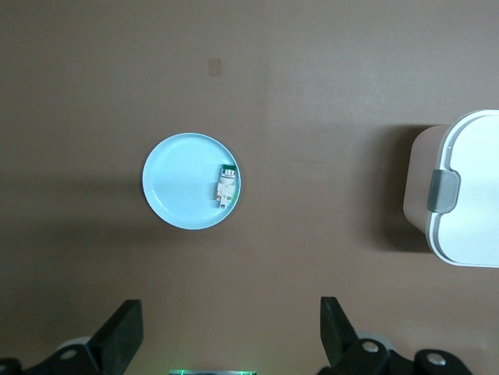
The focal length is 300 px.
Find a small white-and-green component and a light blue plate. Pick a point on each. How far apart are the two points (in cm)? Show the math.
Small white-and-green component: at (226, 187), depth ≈ 55.4 cm
Light blue plate: at (175, 199), depth ≈ 59.0 cm
Offset across the image ≈ 10.5 cm
Depth offset = 59.0 − 55.4 = 3.6 cm
Straight-line distance = √(offset across the image² + depth offset²) = √(10.5² + 3.6²) = 11.1 cm
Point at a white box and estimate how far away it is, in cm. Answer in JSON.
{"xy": [471, 156], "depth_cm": 43.3}
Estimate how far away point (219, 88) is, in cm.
55.2
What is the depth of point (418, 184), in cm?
52.2
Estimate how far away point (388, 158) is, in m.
0.58
